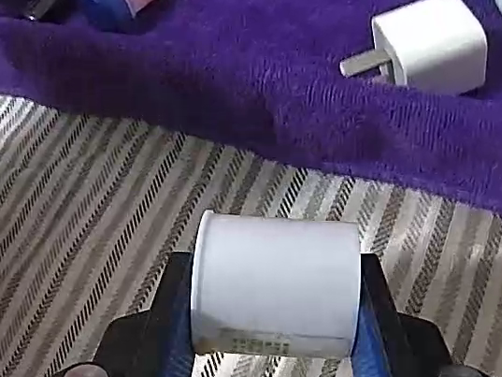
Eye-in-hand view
**Question:** If the white tape roll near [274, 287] and the white charger plug were towed in a line straight toward the camera, would the white tape roll be in front?
**Answer:** yes

**Question:** A curtain drawn sideways across the camera's view hides the white charger plug sooner than the white tape roll. Was it drawn from the right or left?
**Answer:** right

**Question:** Moving the white tape roll and the white charger plug only sideways so that one eclipses the other as seen from the camera, which gets eclipsed, the white tape roll or the white charger plug?
**Answer:** the white charger plug

**Question:** The white charger plug lands on which side, right or left, if the image is flipped side-to-side?
**Answer:** left

